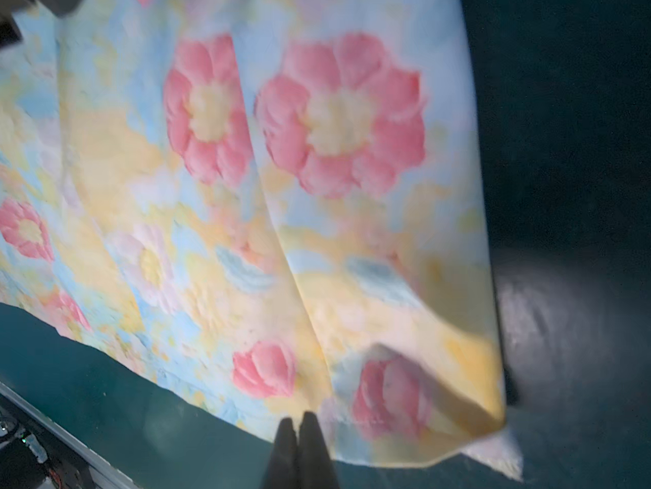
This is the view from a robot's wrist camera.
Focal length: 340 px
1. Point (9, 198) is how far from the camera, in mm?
197 millimeters, roughly.
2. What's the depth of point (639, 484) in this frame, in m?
It's about 0.116 meters away.
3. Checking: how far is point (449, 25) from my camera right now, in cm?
8.4 centimeters, roughly.
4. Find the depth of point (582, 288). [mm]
Around 104 millimeters.
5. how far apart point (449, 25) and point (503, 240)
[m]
Somewhere around 0.057 meters.
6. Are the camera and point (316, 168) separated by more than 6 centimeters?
yep
